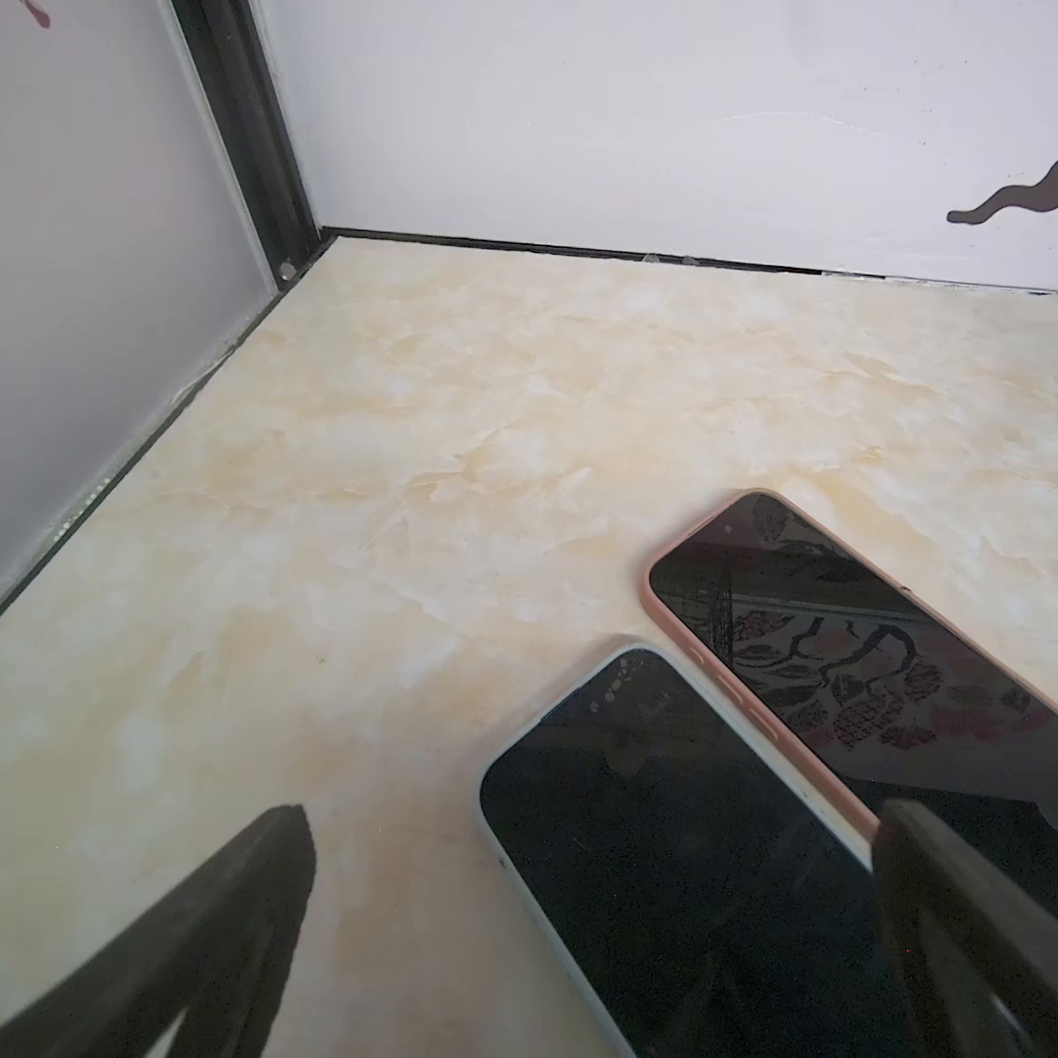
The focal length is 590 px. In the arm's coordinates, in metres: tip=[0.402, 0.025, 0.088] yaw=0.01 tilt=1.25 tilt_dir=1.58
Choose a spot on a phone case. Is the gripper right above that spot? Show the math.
Phone case: at (765, 721)
Where the gripper would land: (585, 940)
Gap right in the picture ≈ 0.056 m
Gap up in the picture ≈ 0.053 m
Picture right, in the arm's axes = (cos(yaw), sin(yaw)) = (cos(0.01), sin(0.01)) = (1.000, 0.010)
Picture up, in the arm's axes = (-sin(yaw), cos(yaw)) = (-0.010, 1.000)
Move = gap right × picture right + gap up × picture up = 0.056 × (1.000, 0.010) + 0.053 × (-0.010, 1.000) = (0.055, 0.054) m
New position = tip + move = (0.402, 0.025) + (0.055, 0.054) = (0.457, 0.079) m
Length of the move = √(0.055² + 0.054²) = 0.077 m
Lined up (within 0.02 m)? 0.077 ≥ 0.02, so no
